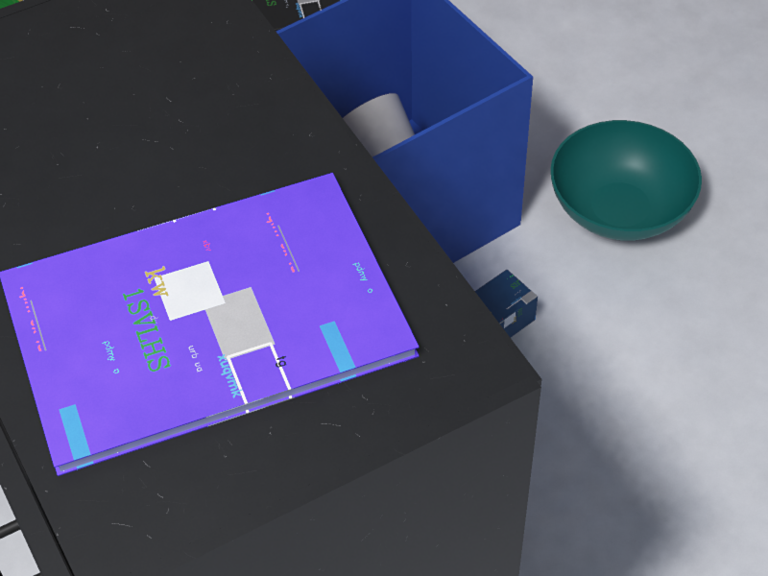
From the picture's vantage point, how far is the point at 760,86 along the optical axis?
1678 mm

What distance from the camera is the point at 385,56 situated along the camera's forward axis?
154.9 centimetres

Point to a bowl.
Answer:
[625, 179]

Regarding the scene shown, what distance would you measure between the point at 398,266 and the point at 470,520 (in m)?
0.165

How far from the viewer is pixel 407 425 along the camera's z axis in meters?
0.800

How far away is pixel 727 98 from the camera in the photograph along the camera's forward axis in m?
1.668

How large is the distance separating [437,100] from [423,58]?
0.165 feet

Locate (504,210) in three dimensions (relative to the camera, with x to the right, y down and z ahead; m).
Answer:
(0.127, -0.081, 1.517)

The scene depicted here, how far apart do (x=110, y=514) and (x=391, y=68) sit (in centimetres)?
89.0

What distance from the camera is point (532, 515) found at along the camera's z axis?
1340 millimetres

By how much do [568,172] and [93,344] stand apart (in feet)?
2.776

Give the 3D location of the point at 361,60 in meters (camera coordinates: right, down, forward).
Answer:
(-0.024, -0.242, 1.530)

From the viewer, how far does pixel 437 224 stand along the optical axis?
1.456 metres

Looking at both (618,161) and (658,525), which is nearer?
(658,525)

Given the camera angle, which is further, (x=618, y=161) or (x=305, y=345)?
(x=618, y=161)

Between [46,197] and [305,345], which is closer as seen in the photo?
[305,345]

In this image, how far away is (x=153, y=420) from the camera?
0.794 m

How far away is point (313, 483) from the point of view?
77.8 centimetres
